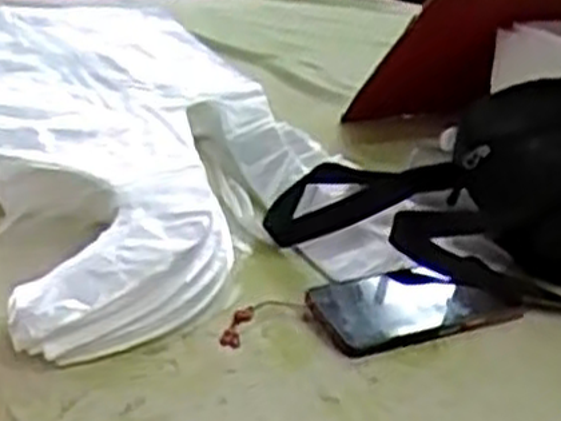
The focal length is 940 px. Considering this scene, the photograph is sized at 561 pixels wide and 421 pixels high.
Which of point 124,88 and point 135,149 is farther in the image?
point 124,88

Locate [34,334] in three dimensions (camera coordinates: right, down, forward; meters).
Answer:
(-0.168, 0.085, 0.655)

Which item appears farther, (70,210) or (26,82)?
(26,82)

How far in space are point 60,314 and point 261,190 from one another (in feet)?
1.019

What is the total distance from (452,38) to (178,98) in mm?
317

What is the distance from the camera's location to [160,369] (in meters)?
0.655

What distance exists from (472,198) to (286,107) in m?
0.496

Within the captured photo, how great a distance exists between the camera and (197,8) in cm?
140.6

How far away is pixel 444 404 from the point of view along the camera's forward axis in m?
0.623

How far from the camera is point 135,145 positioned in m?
0.940

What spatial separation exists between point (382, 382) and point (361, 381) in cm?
1.5

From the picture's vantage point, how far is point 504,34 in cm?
100.4

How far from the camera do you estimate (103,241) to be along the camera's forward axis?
28.65 inches

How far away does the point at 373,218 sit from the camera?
783 millimetres

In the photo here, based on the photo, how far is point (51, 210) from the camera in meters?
0.826

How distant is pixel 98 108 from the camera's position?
1050mm

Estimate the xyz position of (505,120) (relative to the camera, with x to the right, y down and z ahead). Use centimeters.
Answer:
(19.9, -7.9, 82.0)

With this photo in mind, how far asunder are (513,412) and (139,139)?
48.6cm

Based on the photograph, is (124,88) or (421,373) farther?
(124,88)

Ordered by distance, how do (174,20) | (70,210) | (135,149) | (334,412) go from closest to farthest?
(334,412) < (70,210) < (135,149) < (174,20)

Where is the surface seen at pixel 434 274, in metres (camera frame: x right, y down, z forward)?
(0.125, 0.052, 0.757)

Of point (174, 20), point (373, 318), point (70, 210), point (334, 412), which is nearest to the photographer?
point (334, 412)

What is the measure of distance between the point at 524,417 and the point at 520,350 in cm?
8.8
